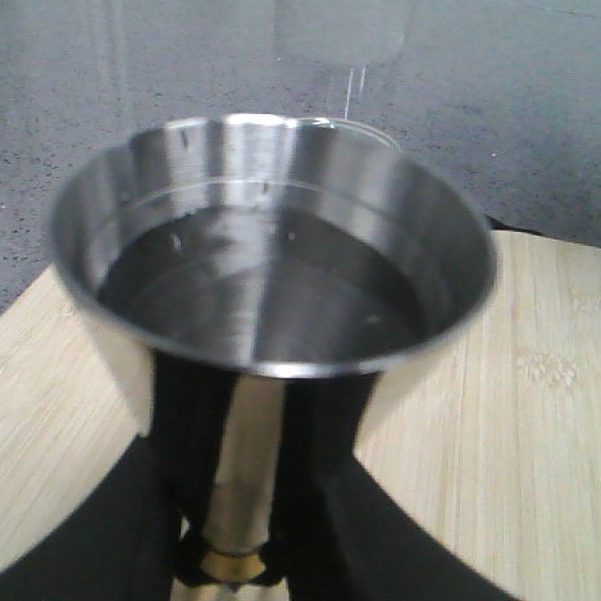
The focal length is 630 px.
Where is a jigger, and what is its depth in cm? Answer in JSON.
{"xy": [269, 273], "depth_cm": 9.9}
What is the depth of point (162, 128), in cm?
9.3
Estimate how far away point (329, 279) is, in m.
0.10
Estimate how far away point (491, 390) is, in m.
0.21
